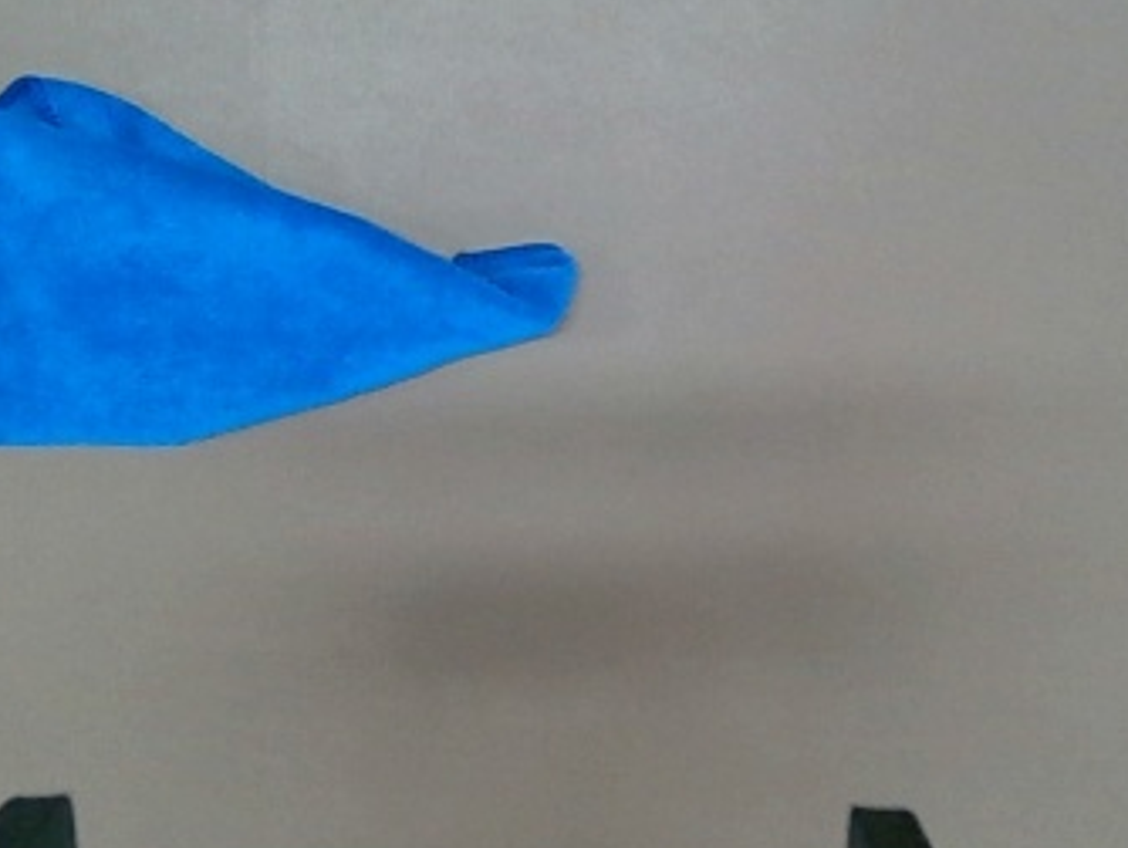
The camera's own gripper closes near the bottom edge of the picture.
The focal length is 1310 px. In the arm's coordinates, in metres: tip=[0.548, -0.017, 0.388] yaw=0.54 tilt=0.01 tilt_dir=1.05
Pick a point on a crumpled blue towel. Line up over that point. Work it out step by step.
Crumpled blue towel: pixel (150, 302)
Spot straight below the gripper: (516, 395)
Error right in the picture ≈ -0.149 m
Error up in the picture ≈ 0.043 m
Picture right, in the arm's axes = (cos(yaw), sin(yaw)) = (cos(0.54), sin(0.54)) = (0.858, 0.514)
Picture up, in the arm's axes = (-sin(yaw), cos(yaw)) = (-0.514, 0.858)
Move = error right × picture right + error up × picture up = -0.149 × (0.858, 0.514) + 0.043 × (-0.514, 0.858) = (-0.150, -0.040) m
Target = tip + move = (0.548, -0.017) + (-0.150, -0.040) = (0.398, -0.057) m
Length of the move = √((-0.150)² + (-0.040)²) = 0.155 m
Lined up to begin with (within 0.02 m)? 0.155 ≥ 0.02, so no
